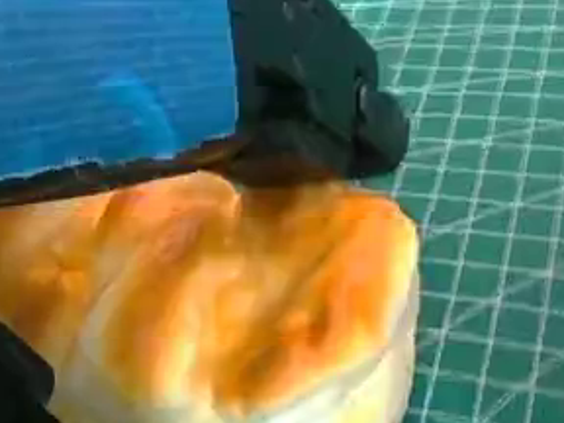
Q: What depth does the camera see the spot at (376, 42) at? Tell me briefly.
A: 229 mm or so.
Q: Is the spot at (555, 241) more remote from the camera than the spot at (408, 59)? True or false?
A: false
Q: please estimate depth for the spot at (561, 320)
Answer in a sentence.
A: The depth is 157 mm.
